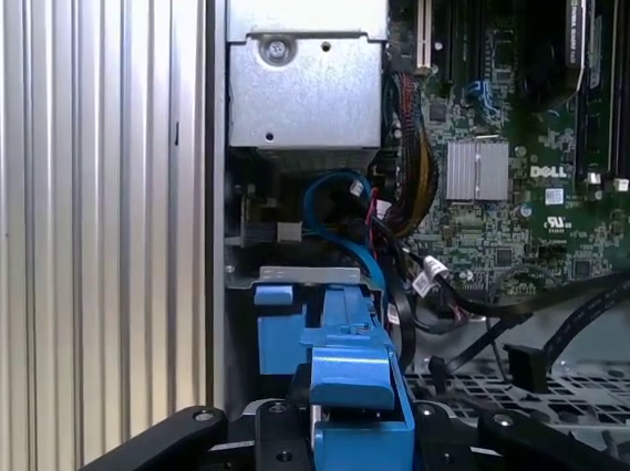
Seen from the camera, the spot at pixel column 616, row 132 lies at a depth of 11.7 inches.
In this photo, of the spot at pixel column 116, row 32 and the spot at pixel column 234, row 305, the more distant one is the spot at pixel column 116, row 32.
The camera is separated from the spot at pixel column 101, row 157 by 13.8 inches.
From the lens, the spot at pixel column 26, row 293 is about 13.8 inches away.
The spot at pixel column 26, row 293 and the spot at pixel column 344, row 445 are 13.7 inches apart.
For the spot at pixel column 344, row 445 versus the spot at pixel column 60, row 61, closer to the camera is the spot at pixel column 344, row 445.
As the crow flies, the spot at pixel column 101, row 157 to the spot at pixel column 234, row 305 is 8.8 inches.
